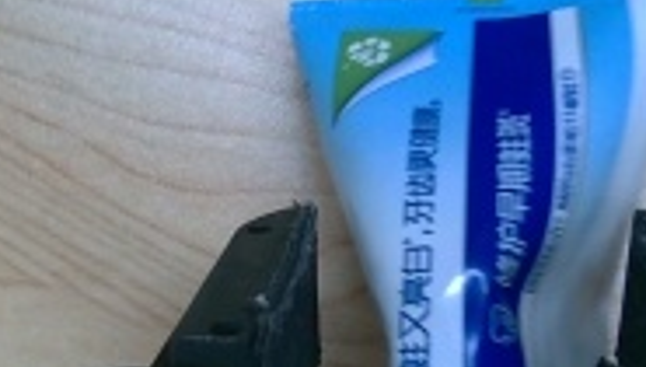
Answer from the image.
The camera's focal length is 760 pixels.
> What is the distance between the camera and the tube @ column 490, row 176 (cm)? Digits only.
8.8
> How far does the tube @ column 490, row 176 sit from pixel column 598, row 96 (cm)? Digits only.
1.9
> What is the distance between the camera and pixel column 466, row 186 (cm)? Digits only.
8.7
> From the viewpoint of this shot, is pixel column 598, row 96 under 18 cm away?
Yes
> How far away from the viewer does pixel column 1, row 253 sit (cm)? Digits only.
12.1
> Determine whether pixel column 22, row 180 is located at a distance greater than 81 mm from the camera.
Yes
